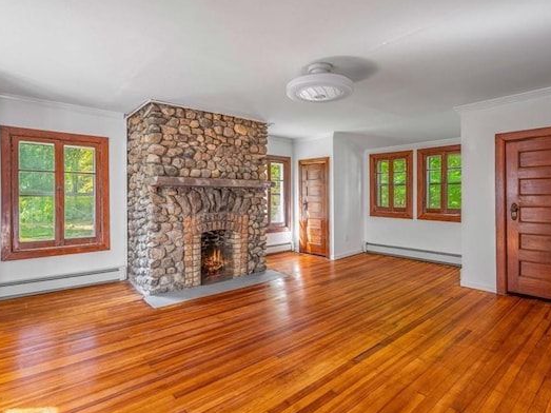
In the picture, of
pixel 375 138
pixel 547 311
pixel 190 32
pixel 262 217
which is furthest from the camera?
pixel 375 138

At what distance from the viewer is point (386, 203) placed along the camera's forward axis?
7.05 m

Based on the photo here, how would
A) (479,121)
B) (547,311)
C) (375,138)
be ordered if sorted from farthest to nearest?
(375,138), (479,121), (547,311)

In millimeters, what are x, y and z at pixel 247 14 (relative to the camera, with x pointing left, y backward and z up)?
(186, -2040, 1259)

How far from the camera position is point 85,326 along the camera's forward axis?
122 inches

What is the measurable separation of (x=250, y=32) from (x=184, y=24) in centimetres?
46

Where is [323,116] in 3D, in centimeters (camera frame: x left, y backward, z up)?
(-74, -476, 137)

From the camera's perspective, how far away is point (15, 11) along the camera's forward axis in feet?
6.64

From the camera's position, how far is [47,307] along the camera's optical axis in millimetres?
3603

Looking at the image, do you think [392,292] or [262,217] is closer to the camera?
[392,292]

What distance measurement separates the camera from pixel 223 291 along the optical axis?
413 cm

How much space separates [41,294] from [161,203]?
6.25ft

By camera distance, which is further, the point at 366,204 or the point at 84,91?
the point at 366,204

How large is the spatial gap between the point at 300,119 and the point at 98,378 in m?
4.09

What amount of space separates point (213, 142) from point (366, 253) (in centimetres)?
427

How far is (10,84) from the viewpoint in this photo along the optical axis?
338 centimetres

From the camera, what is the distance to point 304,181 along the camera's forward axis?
22.2ft

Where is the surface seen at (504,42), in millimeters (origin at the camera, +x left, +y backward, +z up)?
(-1796, -2459, 1289)

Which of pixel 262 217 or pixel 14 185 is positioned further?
pixel 262 217

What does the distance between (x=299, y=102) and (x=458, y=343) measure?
310 cm

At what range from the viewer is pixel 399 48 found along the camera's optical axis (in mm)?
2538

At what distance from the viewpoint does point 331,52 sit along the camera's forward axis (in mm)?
2594

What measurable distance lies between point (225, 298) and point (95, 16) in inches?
121
